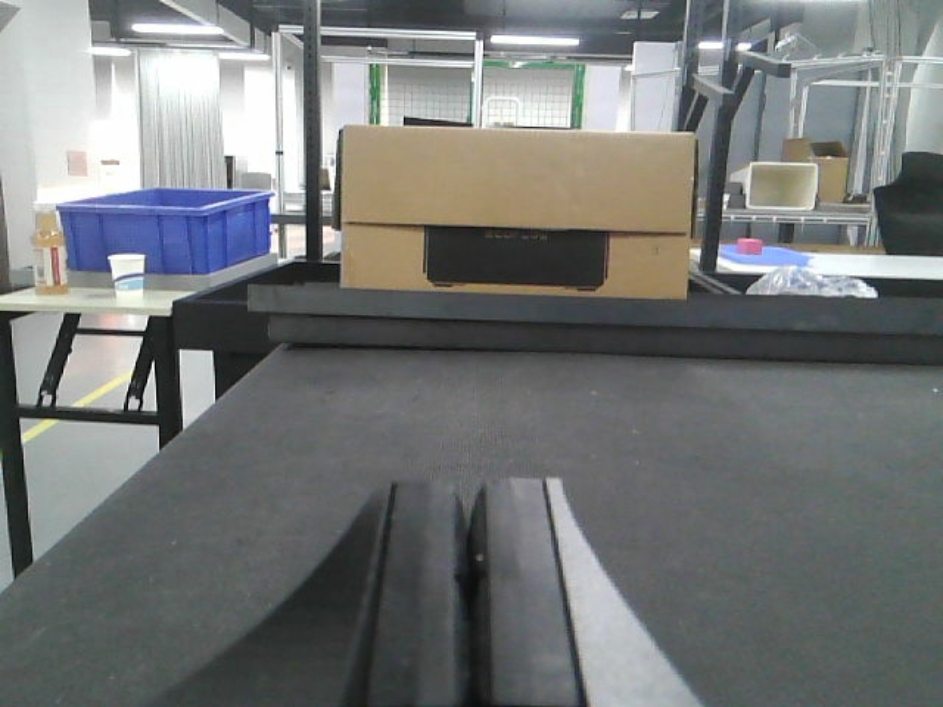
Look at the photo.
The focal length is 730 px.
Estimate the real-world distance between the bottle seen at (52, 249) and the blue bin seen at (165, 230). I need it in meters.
0.2 meters
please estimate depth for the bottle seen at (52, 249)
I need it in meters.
1.4 meters
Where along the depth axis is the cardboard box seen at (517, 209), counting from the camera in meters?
0.9 meters
